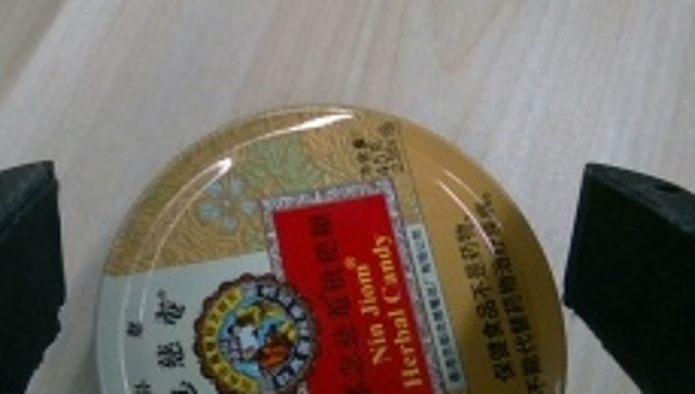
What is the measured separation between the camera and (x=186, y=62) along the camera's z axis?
132 mm

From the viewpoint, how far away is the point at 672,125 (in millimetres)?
150

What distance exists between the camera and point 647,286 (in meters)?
0.09

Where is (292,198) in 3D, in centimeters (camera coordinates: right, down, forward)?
(-0.9, 0.0, 10.3)

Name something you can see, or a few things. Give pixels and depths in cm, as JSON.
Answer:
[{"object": "round gold candy tin", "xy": [329, 325], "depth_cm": 9.9}]

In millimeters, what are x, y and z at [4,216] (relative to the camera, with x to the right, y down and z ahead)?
(-42, 2, 75)

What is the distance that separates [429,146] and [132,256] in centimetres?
5.0

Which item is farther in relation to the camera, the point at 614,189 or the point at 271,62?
the point at 271,62

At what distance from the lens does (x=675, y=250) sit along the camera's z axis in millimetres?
81

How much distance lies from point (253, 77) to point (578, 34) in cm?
7.3

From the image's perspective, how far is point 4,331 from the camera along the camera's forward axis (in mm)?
73

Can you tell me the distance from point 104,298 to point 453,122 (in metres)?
0.08

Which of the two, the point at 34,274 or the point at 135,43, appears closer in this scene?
the point at 34,274

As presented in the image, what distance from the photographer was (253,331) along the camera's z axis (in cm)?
9.6

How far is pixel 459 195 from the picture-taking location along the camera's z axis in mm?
108

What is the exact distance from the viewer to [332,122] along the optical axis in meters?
0.11

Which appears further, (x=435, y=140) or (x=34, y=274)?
(x=435, y=140)

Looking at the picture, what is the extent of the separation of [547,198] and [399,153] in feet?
0.15
